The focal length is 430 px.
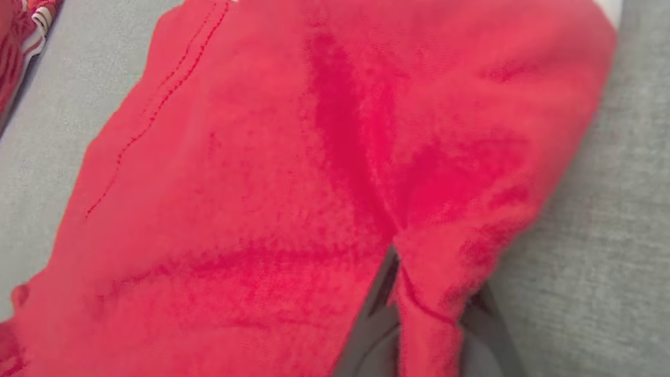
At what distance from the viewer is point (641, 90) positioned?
7.6 centimetres

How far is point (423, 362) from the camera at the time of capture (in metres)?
0.069

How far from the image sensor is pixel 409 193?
0.096 metres

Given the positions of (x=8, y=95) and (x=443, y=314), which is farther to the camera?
(x=8, y=95)

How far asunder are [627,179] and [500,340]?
0.128ft

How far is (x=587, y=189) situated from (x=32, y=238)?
295mm

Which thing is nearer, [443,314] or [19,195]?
[443,314]

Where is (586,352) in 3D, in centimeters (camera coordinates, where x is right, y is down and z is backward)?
(4.4, 2.9, -6.8)

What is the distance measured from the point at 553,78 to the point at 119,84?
0.785 ft

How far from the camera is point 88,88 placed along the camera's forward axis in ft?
0.959

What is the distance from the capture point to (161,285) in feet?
0.426

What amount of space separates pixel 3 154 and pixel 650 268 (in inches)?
17.62

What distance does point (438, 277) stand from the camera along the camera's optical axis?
0.250 ft

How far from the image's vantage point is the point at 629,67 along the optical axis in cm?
7.9

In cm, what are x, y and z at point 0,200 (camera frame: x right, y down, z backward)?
(-23.2, 0.9, -35.0)

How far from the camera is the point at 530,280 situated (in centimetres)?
7.9

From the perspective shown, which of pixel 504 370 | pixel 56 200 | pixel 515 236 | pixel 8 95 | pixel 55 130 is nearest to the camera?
pixel 504 370

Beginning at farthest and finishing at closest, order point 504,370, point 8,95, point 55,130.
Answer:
1. point 8,95
2. point 55,130
3. point 504,370

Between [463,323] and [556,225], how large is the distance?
28 millimetres

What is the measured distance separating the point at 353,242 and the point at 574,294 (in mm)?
49

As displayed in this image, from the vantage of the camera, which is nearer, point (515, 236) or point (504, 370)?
point (504, 370)

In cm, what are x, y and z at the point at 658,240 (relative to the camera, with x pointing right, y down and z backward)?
(5.6, 0.9, -6.6)

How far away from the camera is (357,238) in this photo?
10.1 centimetres
